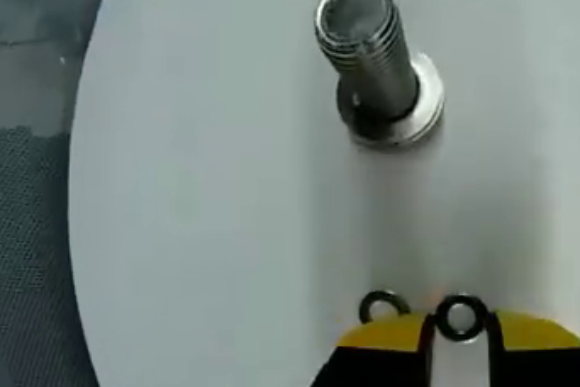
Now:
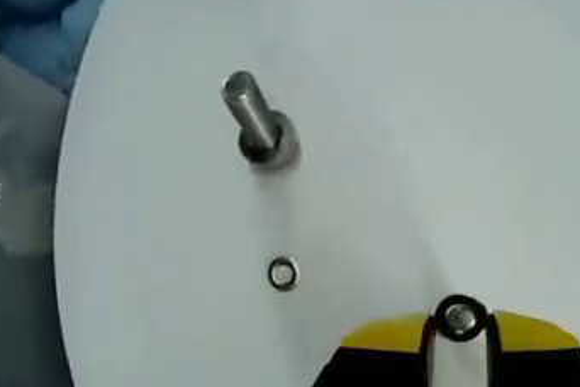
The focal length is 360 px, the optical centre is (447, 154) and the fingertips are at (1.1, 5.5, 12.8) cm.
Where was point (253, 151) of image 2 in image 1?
[360, 114]
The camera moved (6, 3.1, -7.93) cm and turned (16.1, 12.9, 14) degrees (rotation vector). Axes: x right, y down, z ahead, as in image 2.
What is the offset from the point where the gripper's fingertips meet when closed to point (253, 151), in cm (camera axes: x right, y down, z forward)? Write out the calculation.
In image 1: (360, 114)
Lens distortion: large, but it mostly cancels out here
Corrected for the turn = (360, 114) rotated by (-16.1, -12.9, -14) degrees = (270, 252)
Shift in y = 252 - 151 = 101 px
Pixels from centre = 252 - 154 = 98 px
Depth = (focal length * move down - pixels from centre * move ahead) / shift = (360 * 3.1 - 98 * (-7.93)) / 101 = (1116 - (-777.14)) / 101 = 1893.14 / 101 = 18.7 cm
Right of the camera: about -11.2 cm
Down from the camera: about -0.2 cm
Offset = (right, down, depth) - fingertips = (-11.2, -0.2, 18.7) - (1.1, 5.5, 12.8) = (-12.3, -5.7, 5.9) cm
Between the fingers? no
